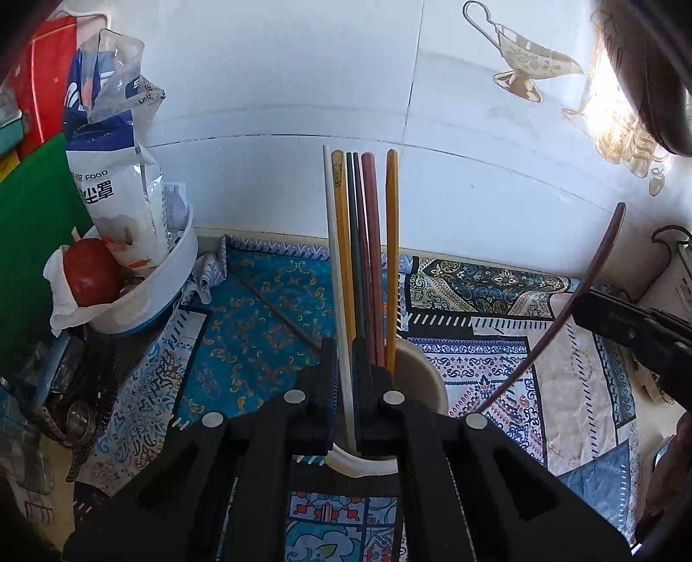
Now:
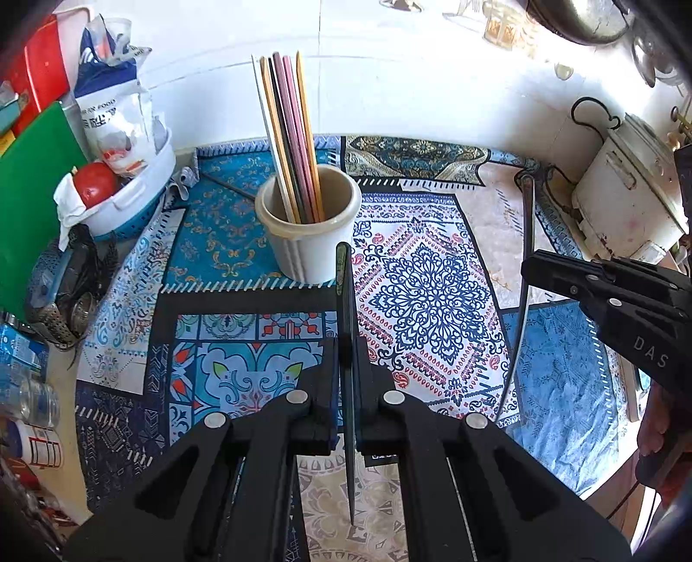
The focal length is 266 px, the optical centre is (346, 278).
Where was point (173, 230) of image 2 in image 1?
[189, 343]
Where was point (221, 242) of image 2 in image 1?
[249, 384]
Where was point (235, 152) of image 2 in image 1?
[274, 252]
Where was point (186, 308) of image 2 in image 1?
hidden
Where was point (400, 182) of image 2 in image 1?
[472, 321]
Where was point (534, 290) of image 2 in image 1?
[584, 450]
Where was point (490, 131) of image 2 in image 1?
[573, 256]
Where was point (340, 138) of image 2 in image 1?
[411, 259]
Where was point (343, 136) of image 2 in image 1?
[415, 257]
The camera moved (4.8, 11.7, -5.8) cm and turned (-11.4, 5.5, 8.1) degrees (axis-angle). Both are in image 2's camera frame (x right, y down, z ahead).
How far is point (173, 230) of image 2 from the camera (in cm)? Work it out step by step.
Same point in image 1: (189, 343)
Lens distortion: too large to triangulate
Depth by eye ≈ 31.4 cm
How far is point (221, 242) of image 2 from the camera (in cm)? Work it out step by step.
Same point in image 1: (249, 384)
Lens distortion: too large to triangulate
Depth by eye ≈ 30.7 cm
